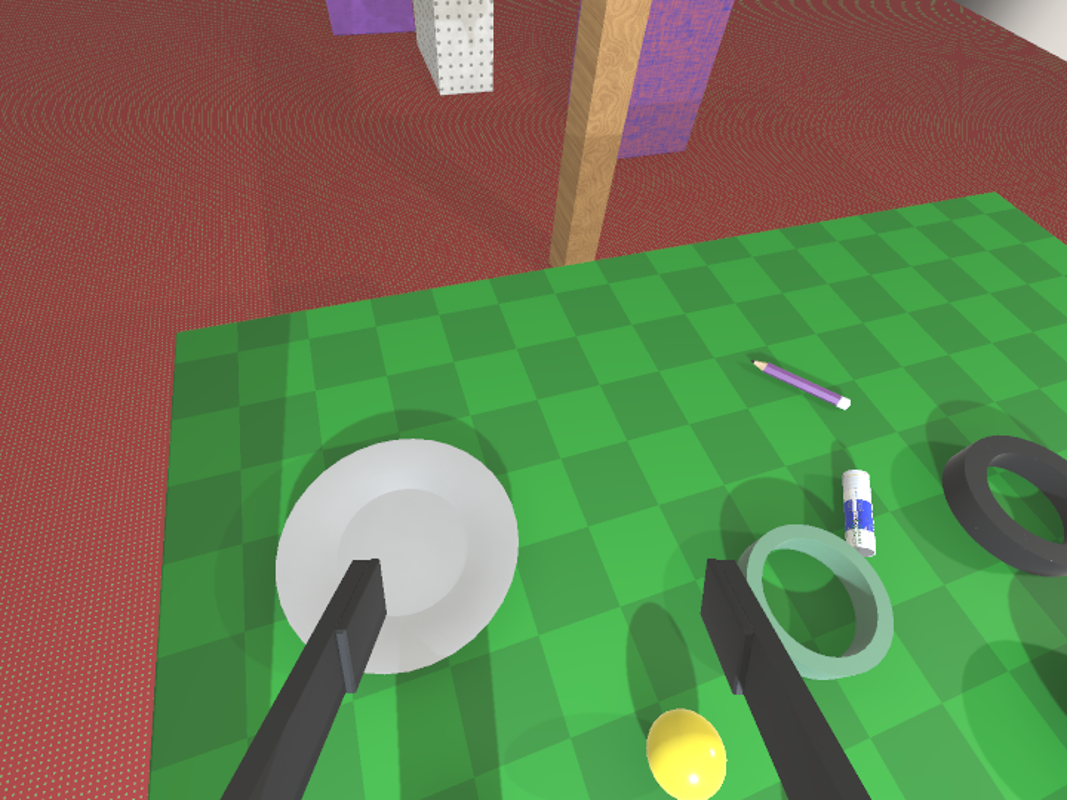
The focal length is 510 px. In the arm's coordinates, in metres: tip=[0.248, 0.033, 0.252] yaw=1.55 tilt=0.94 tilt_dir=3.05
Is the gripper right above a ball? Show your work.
Ball: pixel (686, 754)
Spot straight below the gripper: (508, 684)
Offset right in the picture ≈ 0.094 m
Offset up in the picture ≈ -0.034 m
Picture right, in the arm's axes = (cos(yaw), sin(yaw)) = (cos(1.55), sin(1.55)) = (0.021, 1.000)
Picture up, in the arm's axes = (-sin(yaw), cos(yaw)) = (-1.000, 0.021)
Move = offset right × picture right + offset up × picture up = 0.094 × (0.021, 1.000) + (-0.034) × (-1.000, 0.021) = (0.036, 0.093) m
Target = tip + move = (0.248, 0.033) + (0.036, 0.093) = (0.284, 0.126) m
Length of the move = √(0.036² + 0.093²) = 0.100 m
Lined up (within 0.02 m)? 0.100 ≥ 0.02, so no
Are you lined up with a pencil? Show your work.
Pencil: pixel (803, 384)
Spot straight below the gripper: (508, 684)
Offset right in the picture ≈ 0.258 m
Offset up in the picture ≈ 0.239 m
Picture right, in the arm's axes = (cos(yaw), sin(yaw)) = (cos(1.55), sin(1.55)) = (0.021, 1.000)
Picture up, in the arm's axes = (-sin(yaw), cos(yaw)) = (-1.000, 0.021)
Move = offset right × picture right + offset up × picture up = 0.258 × (0.021, 1.000) + 0.239 × (-1.000, 0.021) = (-0.234, 0.263) m
Target = tip + move = (0.248, 0.033) + (-0.234, 0.263) = (0.014, 0.296) m
Length of the move = √((-0.234)² + 0.263²) = 0.352 m
Lined up (within 0.02 m)? 0.352 ≥ 0.02, so no
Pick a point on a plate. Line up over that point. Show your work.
Plate: pixel (417, 540)
Spot straight below the gripper: (508, 684)
Offset right in the picture ≈ -0.067 m
Offset up in the picture ≈ 0.089 m
Picture right, in the arm's axes = (cos(yaw), sin(yaw)) = (cos(1.55), sin(1.55)) = (0.021, 1.000)
Picture up, in the arm's axes = (-sin(yaw), cos(yaw)) = (-1.000, 0.021)
Move = offset right × picture right + offset up × picture up = -0.067 × (0.021, 1.000) + 0.089 × (-1.000, 0.021) = (-0.090, -0.065) m
Target = tip + move = (0.248, 0.033) + (-0.090, -0.065) = (0.158, -0.032) m
Length of the move = √((-0.090)² + (-0.065)²) = 0.111 m
Lined up already (within 0.02 m)? 0.111 ≥ 0.02, so no
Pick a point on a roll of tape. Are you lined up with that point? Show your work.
Roll of tape: pixel (857, 587)
Spot straight below the gripper: (508, 684)
Offset right in the picture ≈ 0.241 m
Offset up in the picture ≈ 0.062 m
Picture right, in the arm's axes = (cos(yaw), sin(yaw)) = (cos(1.55), sin(1.55)) = (0.021, 1.000)
Picture up, in the arm's axes = (-sin(yaw), cos(yaw)) = (-1.000, 0.021)
Move = offset right × picture right + offset up × picture up = 0.241 × (0.021, 1.000) + 0.062 × (-1.000, 0.021) = (-0.057, 0.242) m
Target = tip + move = (0.248, 0.033) + (-0.057, 0.242) = (0.191, 0.275) m
Length of the move = √((-0.057)² + 0.242²) = 0.249 m
Lined up (within 0.02 m)? 0.249 ≥ 0.02, so no
